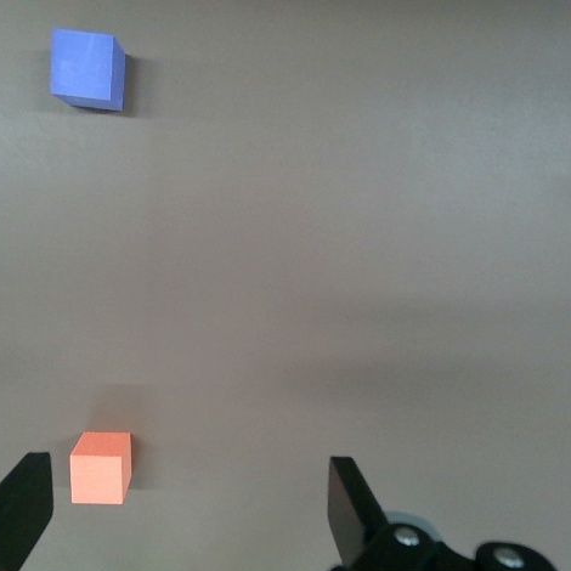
Break down the path from the hand to the small matte sky-blue cube into its three gripper-frame parts. Measure in mm.
Answer: 118 mm to the left; 250 mm up; 319 mm forward
Would a 800 mm advance of the TCP along its approach vector fall short of the orange block?
Answer: no
Which way, and how far, should the hand shift sideways to be centered on the orange block in mm?
Answer: 129 mm to the left
